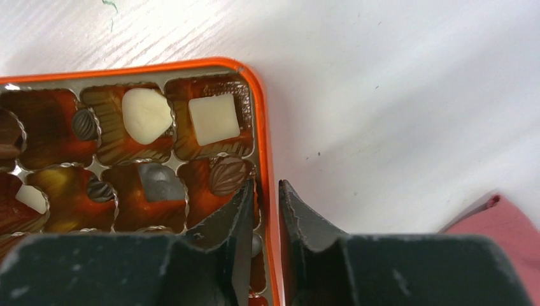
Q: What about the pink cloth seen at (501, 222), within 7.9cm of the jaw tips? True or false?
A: False
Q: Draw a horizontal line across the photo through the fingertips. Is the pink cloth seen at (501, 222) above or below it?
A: Below
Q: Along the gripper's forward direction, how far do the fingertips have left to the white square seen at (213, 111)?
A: 3.9cm
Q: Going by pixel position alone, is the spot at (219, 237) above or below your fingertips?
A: Below
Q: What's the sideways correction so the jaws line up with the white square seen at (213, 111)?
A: Left by 3.1cm
